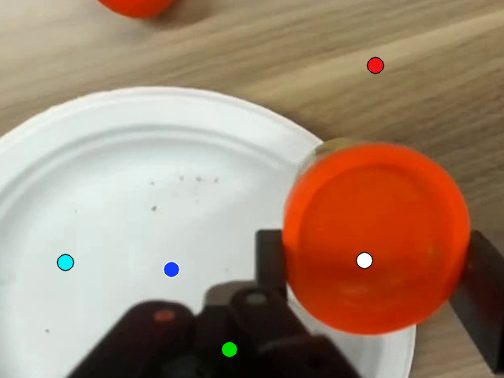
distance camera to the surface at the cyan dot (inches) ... 11
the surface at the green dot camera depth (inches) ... 5
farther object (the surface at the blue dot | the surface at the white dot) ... surface at the blue dot
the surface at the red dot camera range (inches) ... 10
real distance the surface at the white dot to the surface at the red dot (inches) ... 5
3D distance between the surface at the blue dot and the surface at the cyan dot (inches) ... 2
